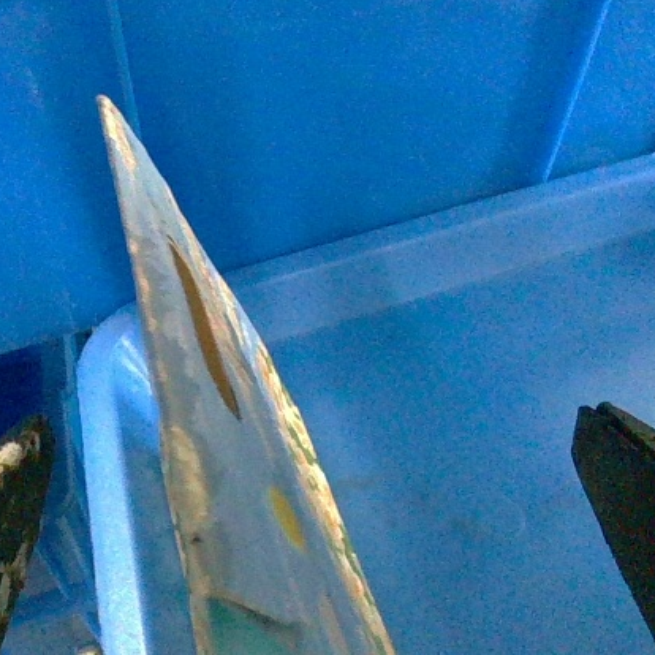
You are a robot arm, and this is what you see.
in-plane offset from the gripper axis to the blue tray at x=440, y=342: Right 7.2 cm and down 9.5 cm
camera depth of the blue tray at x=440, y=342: 28.6 cm
